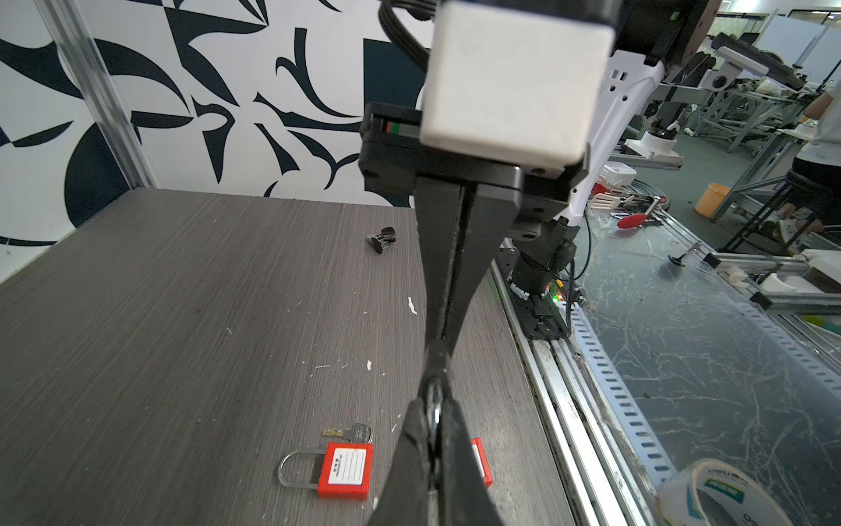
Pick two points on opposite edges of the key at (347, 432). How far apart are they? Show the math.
True size ≈ 5.3 cm
Edge pixels: (322, 430), (371, 434)
Apparent size = √((371 − 322)² + (434 − 430)²) = 49 px
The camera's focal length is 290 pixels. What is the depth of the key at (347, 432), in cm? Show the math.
Distance from the camera = focal length × true size / apparent size = 290 × 5.3 / 49 = 31.4 cm
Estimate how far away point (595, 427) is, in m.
0.359
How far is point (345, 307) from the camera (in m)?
0.446
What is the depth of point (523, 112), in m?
0.061
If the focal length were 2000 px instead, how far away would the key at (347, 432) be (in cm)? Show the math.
Distance from the camera = focal length × true size / apparent size = 2000 × 5.3 / 49 = 216.3 cm
